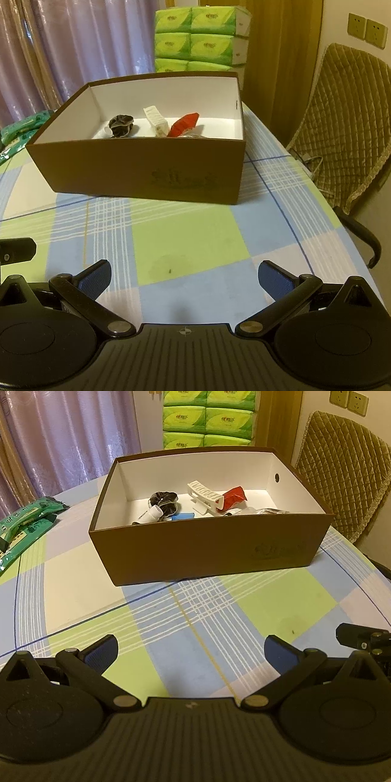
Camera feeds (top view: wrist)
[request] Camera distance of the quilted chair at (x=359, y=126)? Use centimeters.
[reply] 55.9 cm
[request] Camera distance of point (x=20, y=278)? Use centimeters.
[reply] 6.7 cm
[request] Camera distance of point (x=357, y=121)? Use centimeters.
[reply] 56.2 cm
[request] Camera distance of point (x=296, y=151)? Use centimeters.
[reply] 90.0 cm
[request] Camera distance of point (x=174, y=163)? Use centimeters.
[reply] 27.9 cm
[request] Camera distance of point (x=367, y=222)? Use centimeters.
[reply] 68.0 cm
